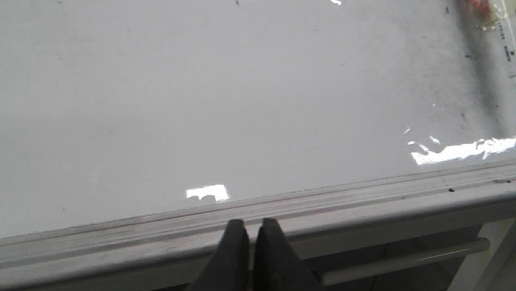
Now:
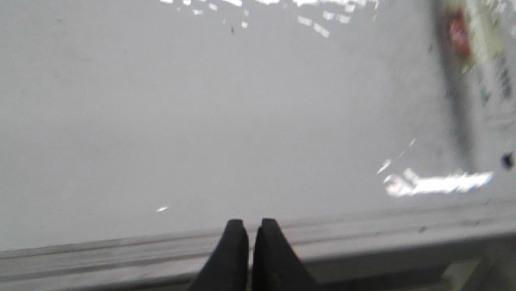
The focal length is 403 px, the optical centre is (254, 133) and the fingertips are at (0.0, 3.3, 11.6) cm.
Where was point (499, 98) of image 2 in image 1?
out of view
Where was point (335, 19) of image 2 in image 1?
out of view
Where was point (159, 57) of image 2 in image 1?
[165, 37]
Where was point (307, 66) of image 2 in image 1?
[317, 37]
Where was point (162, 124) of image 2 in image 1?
[173, 102]
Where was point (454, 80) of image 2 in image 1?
[473, 39]
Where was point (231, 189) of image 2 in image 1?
[249, 162]
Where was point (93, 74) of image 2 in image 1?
[99, 56]
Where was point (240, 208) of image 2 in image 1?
[259, 181]
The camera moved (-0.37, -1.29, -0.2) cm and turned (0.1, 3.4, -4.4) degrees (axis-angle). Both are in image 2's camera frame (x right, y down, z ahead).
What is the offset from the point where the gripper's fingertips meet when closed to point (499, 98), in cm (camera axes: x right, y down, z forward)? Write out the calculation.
Same point in image 1: out of view, so can't triangulate
Depth by eye: about 24.4 cm
Right of the camera: about 14.6 cm
Down from the camera: about -2.1 cm
Offset = (right, down, depth) - fingertips = (14.6, -2.1, 24.4) - (0.0, 3.3, 11.6) = (14.6, -5.4, 12.8) cm
Between the fingers? no
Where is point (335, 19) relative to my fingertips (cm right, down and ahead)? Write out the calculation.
Same point in image 1: out of view, so can't triangulate
Depth by eye: about 21.8 cm
Right of the camera = (x - centre x) * depth / focal length = (335 - 254) * 21.8 / 403 = 4.4 cm
Down from the camera = (y - centre y) * depth / focal length = (19 - 133) * 21.8 / 403 = -6.2 cm
Offset = (right, down, depth) - fingertips = (4.4, -6.2, 21.8) - (0.0, 3.3, 11.6) = (4.4, -9.5, 10.2) cm
Between the fingers? no
